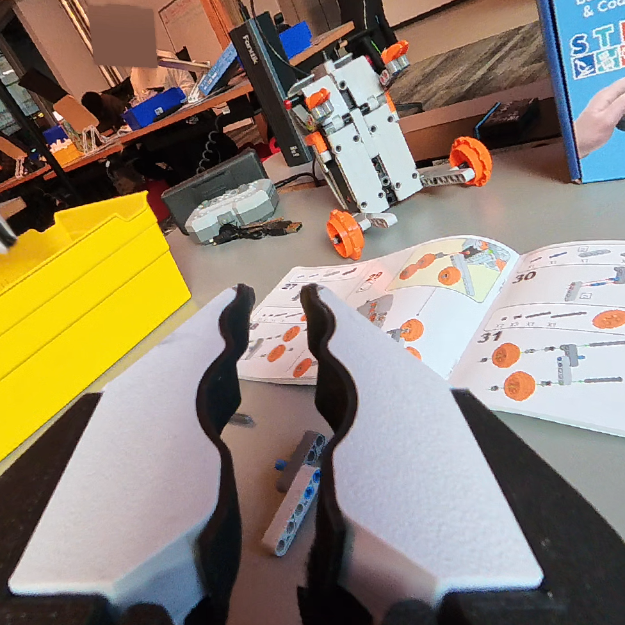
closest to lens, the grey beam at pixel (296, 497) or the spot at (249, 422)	the grey beam at pixel (296, 497)
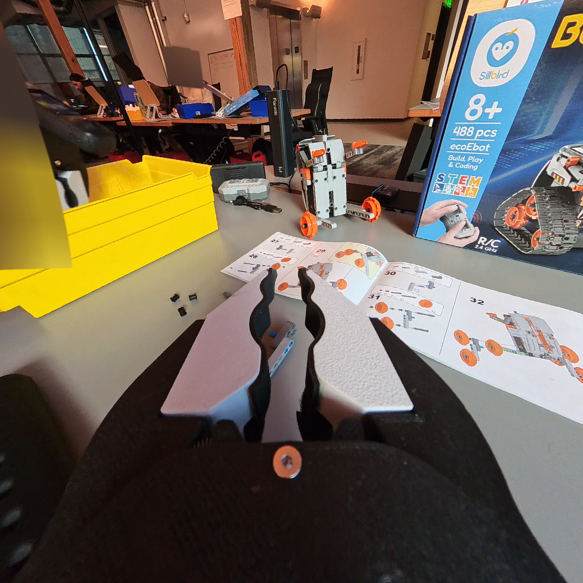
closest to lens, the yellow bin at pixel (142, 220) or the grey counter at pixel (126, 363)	the grey counter
